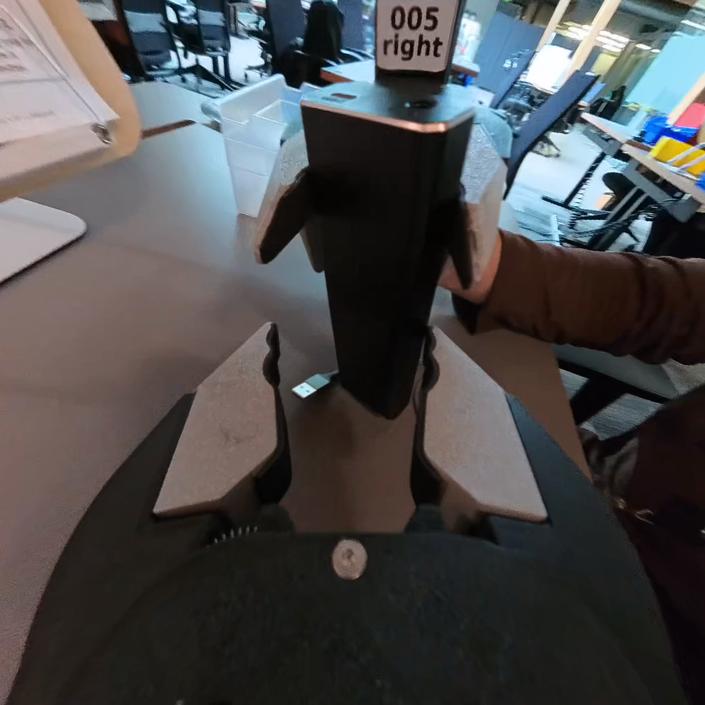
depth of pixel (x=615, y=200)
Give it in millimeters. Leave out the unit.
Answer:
2781
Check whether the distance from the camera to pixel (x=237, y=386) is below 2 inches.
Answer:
no
